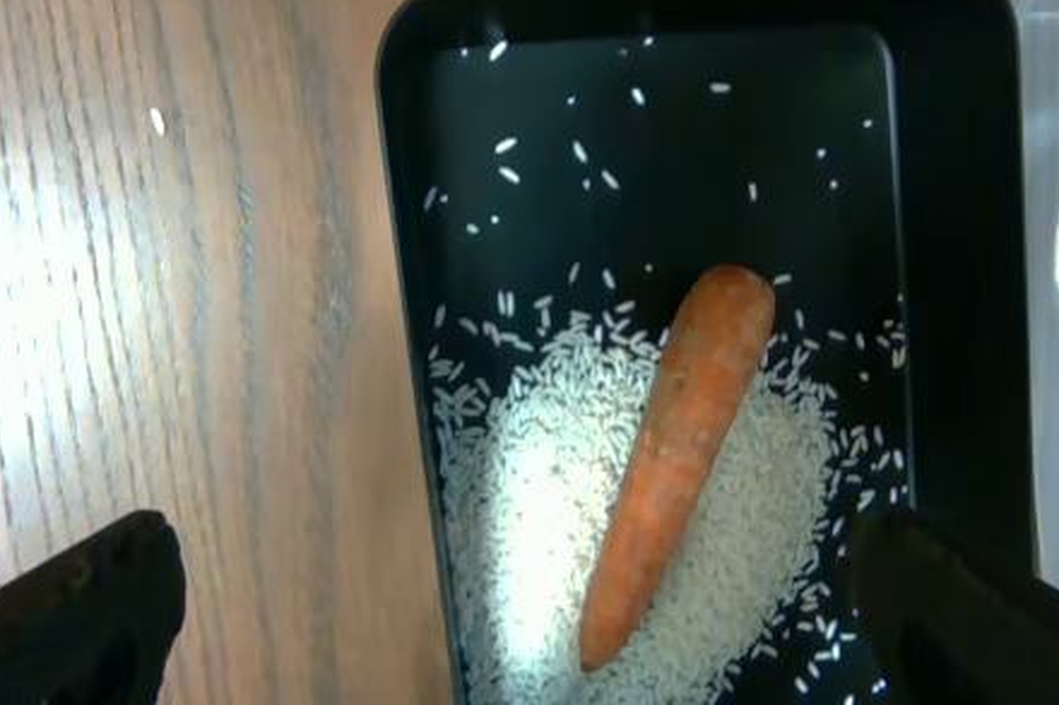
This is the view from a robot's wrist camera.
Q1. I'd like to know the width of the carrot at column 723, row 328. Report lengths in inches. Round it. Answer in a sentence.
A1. It's about 1 inch across.

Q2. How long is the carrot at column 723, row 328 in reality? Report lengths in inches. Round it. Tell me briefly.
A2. Around 5 inches, longest side.

